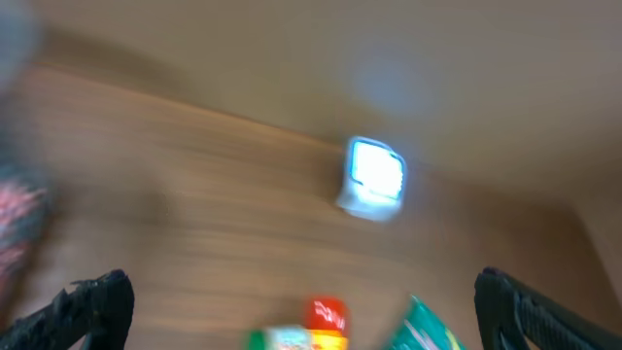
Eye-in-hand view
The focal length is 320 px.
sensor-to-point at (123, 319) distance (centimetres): 8.1
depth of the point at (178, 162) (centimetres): 54.0
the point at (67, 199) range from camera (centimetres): 45.2
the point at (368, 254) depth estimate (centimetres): 58.3
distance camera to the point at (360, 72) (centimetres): 52.4
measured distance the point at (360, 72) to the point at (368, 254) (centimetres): 32.3
